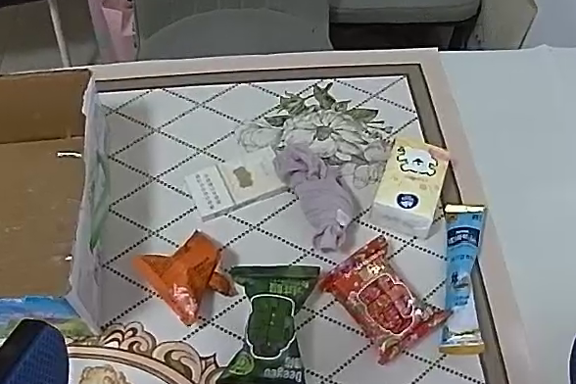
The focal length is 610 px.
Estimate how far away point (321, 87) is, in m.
0.744
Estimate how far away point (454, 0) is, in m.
1.320
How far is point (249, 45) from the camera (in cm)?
117.5
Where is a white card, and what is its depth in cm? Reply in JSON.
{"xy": [238, 188], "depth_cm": 64.0}
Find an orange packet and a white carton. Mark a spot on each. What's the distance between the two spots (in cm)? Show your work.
Orange packet: at (187, 271), depth ≈ 54.2 cm
White carton: at (412, 188), depth ≈ 61.7 cm
Gap in the image plane ≈ 23.0 cm
Depth gap = 61.7 − 54.2 = 7.5 cm
Straight-line distance = √(gap in the image plane² + depth gap²) = √(23.0² + 7.5²) = 24.2 cm
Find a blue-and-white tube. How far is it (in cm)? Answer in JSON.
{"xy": [463, 278], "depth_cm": 58.7}
